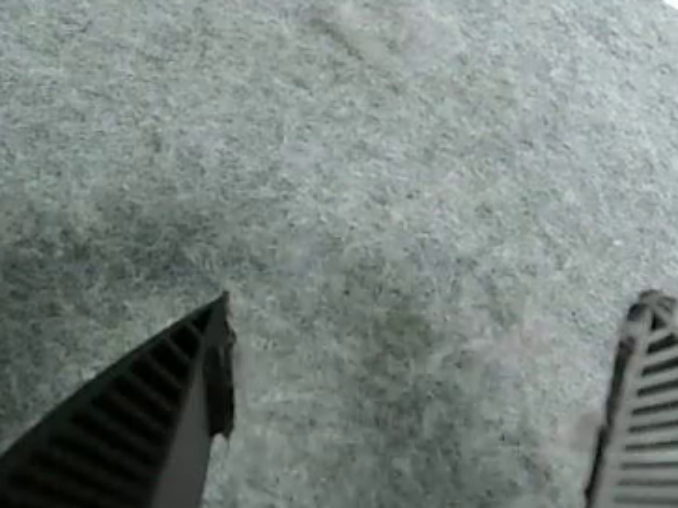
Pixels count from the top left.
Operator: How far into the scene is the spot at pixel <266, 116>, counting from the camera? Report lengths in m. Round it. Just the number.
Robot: 0.25
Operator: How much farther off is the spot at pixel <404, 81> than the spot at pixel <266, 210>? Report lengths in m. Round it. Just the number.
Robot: 0.06
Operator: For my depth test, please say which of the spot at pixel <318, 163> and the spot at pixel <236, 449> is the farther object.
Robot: spot at pixel <318, 163>
